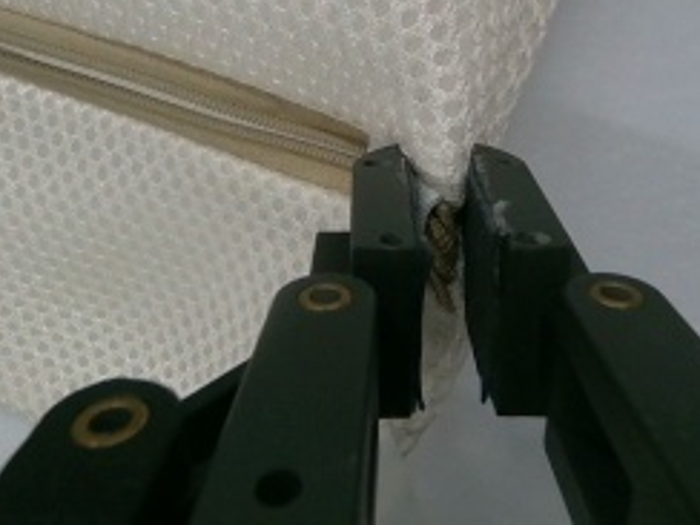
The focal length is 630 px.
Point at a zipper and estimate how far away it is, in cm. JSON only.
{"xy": [101, 73], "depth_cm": 13.3}
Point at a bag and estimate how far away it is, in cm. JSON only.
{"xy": [121, 27], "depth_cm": 12.5}
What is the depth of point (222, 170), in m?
0.12
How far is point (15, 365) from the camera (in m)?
0.14
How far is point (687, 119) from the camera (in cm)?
14.0
